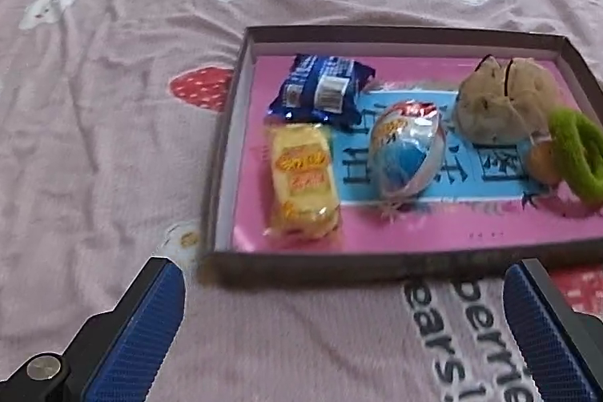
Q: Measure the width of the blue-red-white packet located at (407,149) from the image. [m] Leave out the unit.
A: 0.048
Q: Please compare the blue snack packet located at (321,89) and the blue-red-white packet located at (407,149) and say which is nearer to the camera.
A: blue-red-white packet
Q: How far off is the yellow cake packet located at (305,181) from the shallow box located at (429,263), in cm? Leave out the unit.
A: 9.2
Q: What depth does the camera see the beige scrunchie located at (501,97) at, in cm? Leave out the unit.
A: 36.2
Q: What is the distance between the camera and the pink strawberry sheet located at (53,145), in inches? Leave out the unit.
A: 13.6
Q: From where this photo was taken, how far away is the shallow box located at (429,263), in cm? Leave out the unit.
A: 28.0
